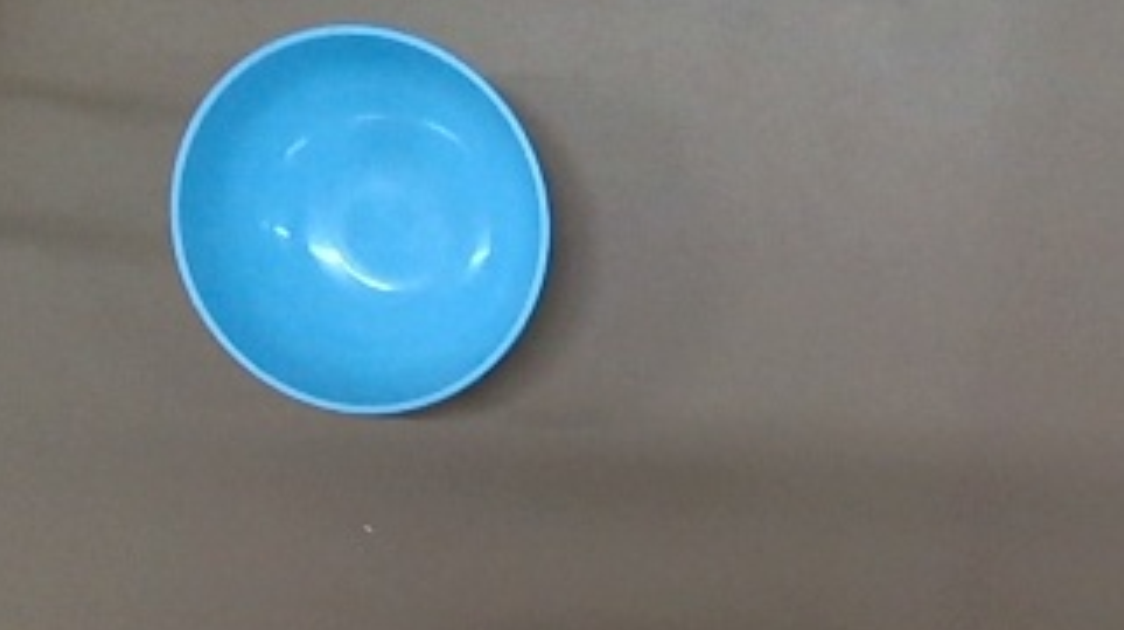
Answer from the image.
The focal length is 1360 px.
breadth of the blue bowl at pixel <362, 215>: 13 centimetres
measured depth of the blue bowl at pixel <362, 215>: 52 centimetres
